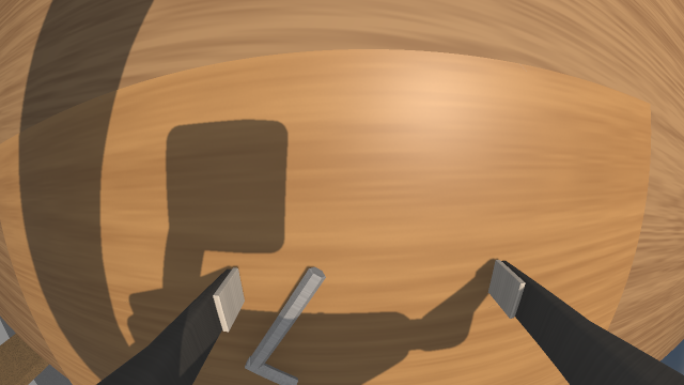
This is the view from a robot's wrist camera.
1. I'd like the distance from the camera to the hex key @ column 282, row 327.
The camera is 91 mm from the hex key @ column 282, row 327.
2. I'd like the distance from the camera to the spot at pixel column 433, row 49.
I'd say 78 mm.
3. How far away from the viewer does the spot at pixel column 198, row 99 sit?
Roughly 80 mm from the viewpoint.
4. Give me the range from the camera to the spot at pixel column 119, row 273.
The depth is 94 mm.
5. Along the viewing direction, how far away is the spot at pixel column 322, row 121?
Somewhere near 82 mm.
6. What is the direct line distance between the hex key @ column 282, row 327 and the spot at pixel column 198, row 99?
About 87 mm, straight-line.
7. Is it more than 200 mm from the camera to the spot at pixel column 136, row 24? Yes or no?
No.
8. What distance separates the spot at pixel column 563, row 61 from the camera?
76 mm or so.
